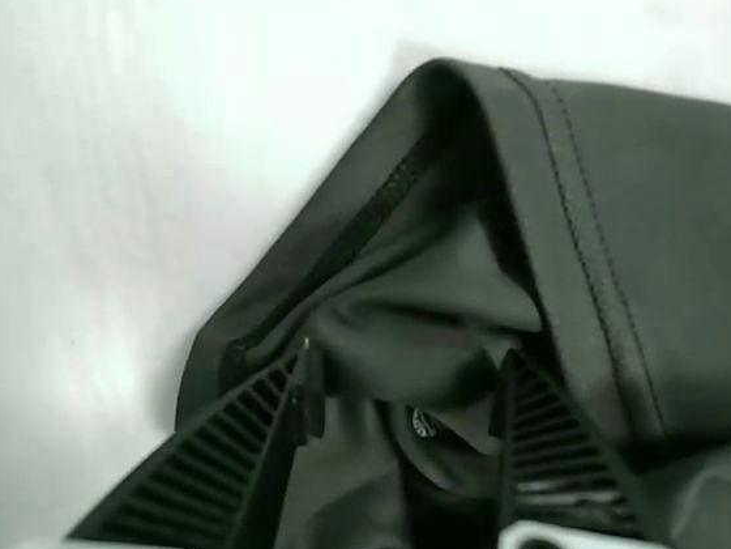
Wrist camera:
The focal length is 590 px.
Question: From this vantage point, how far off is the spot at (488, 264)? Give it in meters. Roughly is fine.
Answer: 0.12 meters, roughly.

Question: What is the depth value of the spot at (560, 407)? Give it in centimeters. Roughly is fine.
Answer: About 10 centimeters from the camera.

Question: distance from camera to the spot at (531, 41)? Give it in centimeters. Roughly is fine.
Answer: Approximately 13 centimeters.

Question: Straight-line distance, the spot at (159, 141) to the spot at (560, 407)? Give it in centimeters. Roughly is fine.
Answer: Somewhere around 10 centimeters.

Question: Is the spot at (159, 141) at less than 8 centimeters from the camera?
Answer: no

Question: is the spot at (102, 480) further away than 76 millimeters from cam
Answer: yes

